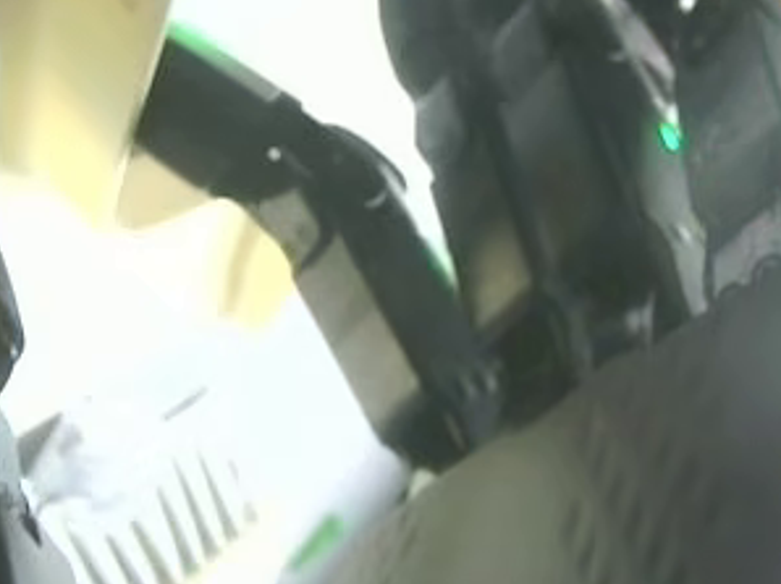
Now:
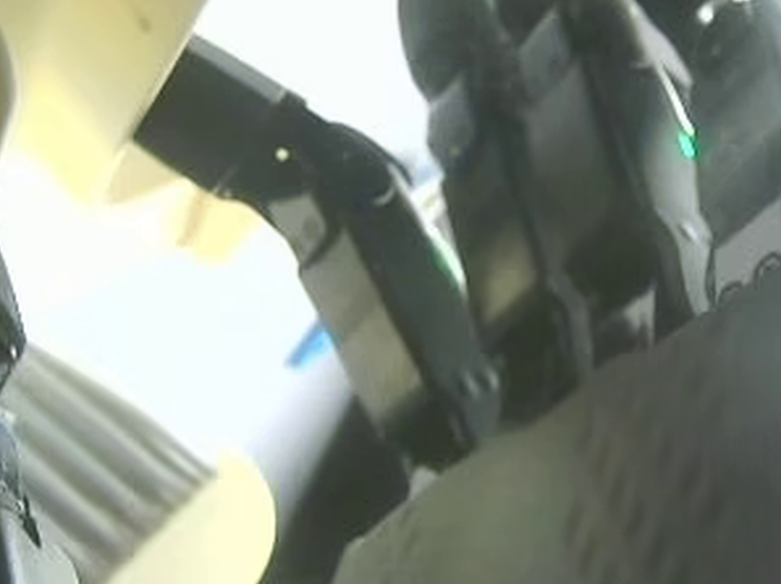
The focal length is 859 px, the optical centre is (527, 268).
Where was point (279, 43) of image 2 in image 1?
[370, 122]
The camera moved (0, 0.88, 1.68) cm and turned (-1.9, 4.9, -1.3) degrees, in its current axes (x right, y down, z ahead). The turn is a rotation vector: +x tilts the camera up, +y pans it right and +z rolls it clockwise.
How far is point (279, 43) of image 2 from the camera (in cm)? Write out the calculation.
In image 1: (370, 122)
Lens distortion: small
Corrected for the turn = (370, 122) rotated by (1.9, -4.9, 1.3) degrees = (295, 85)
Shift in y = 85 − 43 = 42 px
Pixels from centre = 85 − 268 = -183 px
Depth = (focal length × move down − pixels from centre × move ahead) / shift = (859 × 0.88 − (-183) × 1.68) / 42 = (755.92 − (-307.44)) / 42 = 1063.36 / 42 = 25.3 cm
